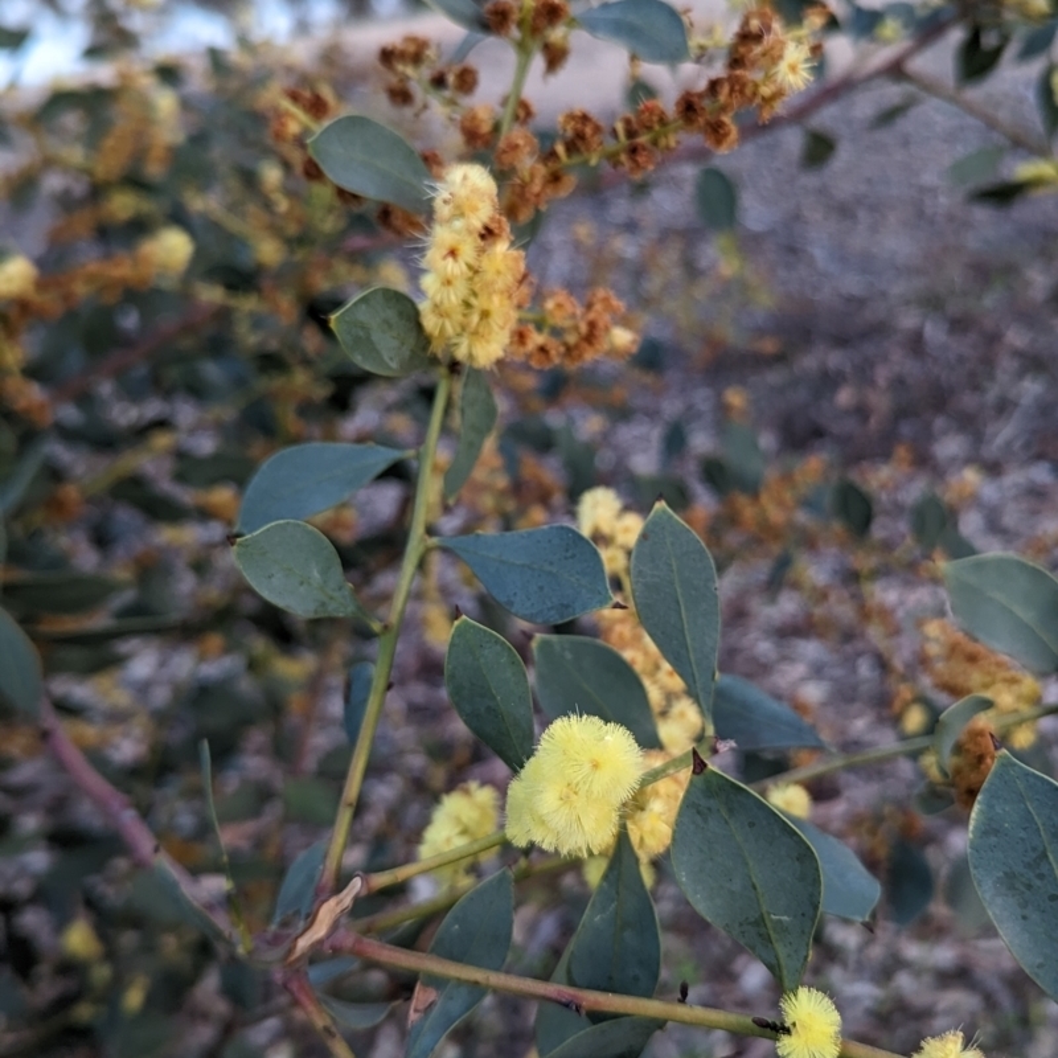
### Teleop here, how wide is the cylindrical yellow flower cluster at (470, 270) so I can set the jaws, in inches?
0.5 in

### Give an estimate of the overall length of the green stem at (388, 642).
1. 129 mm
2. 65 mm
2

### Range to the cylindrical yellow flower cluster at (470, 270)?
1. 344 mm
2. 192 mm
2

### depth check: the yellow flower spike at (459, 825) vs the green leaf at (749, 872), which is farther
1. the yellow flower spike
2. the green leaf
1

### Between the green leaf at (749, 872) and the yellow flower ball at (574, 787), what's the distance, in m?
0.021 m

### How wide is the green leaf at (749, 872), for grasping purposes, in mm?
14 mm

